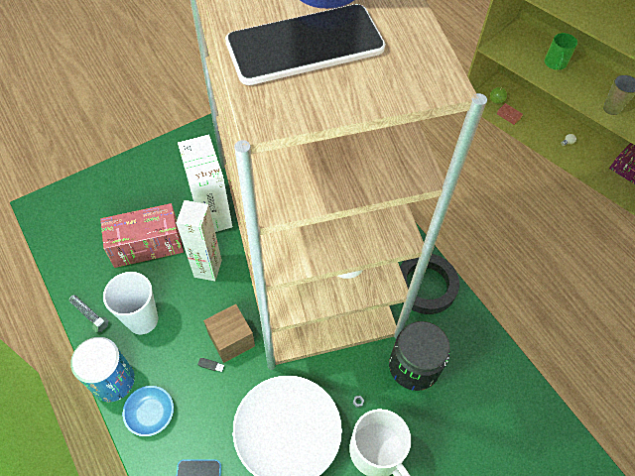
- please estimate depth for pixel (523, 406)
In mm, please. Reply in plain English.
- That's 1029 mm.
- Compute the depth of the bolt seen at (89, 314) in camera coordinates. In mm, please. Reply in plain English.
- Estimated at 1074 mm.
- The cube seen at (229, 333) to the box seen at (199, 239), how far? In mm, please. Reply in plain English.
- That's roughly 163 mm.
